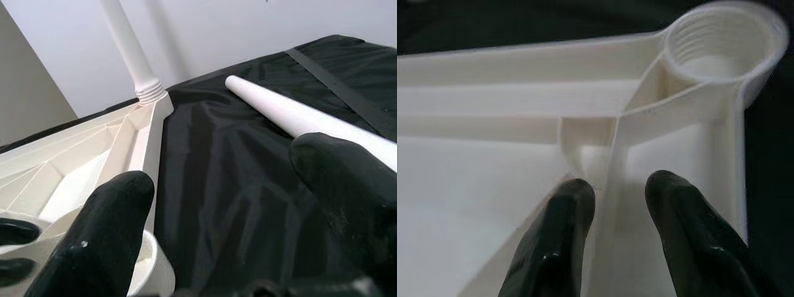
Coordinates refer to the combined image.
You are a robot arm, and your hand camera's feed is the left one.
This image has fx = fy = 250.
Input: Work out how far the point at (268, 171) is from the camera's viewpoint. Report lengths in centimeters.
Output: About 23 cm.
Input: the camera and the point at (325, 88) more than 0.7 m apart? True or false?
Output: False.
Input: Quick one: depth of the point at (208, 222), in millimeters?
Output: About 196 mm.
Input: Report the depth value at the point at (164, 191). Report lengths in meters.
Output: Estimated at 0.25 m.
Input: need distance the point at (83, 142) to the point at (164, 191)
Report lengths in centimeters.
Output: It comes to 21 cm.
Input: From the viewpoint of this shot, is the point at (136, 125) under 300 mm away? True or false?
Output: False.
